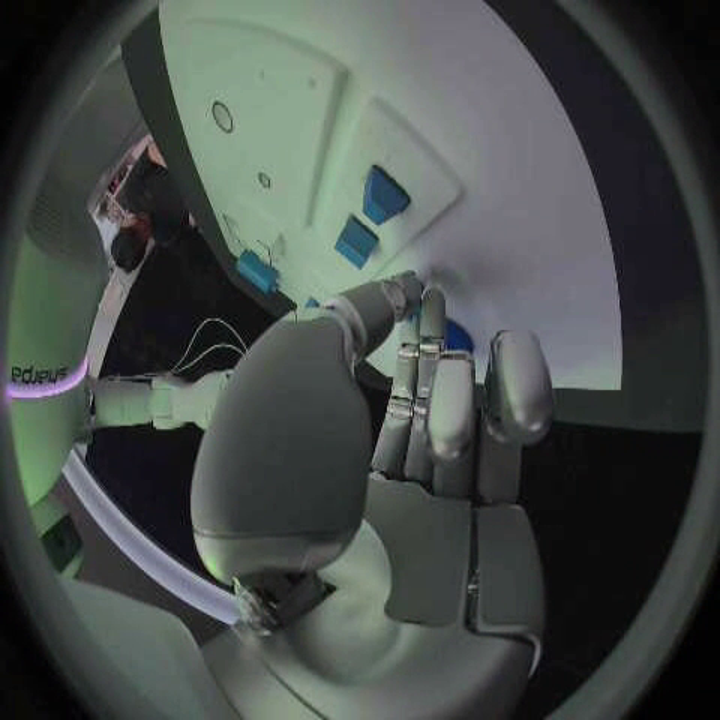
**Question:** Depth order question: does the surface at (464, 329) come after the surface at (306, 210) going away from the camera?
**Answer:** yes

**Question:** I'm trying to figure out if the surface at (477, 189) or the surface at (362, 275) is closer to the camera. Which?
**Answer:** surface at (477, 189)

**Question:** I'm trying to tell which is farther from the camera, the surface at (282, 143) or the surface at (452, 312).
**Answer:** surface at (452, 312)

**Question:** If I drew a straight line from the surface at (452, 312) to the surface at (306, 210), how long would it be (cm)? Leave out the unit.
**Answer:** 12.3

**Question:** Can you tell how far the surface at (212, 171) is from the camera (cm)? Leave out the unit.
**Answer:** 13.1

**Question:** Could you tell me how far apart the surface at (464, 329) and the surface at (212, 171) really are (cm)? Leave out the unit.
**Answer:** 25.8

